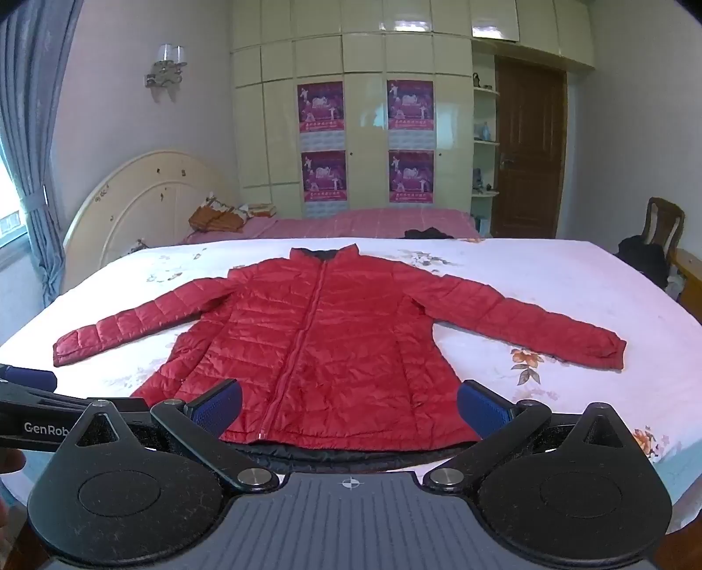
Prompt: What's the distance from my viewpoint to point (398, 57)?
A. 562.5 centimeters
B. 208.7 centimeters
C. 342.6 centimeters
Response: B

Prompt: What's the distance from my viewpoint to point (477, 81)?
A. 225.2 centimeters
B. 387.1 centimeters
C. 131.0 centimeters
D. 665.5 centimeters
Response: A

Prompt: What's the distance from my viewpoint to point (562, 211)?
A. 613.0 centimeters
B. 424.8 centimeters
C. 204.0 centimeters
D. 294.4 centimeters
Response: D

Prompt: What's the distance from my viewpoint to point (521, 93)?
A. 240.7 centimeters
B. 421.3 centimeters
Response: A

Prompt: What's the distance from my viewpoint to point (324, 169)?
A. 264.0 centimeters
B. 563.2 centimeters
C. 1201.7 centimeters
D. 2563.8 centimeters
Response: A

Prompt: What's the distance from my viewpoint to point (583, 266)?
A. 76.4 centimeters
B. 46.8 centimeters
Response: A

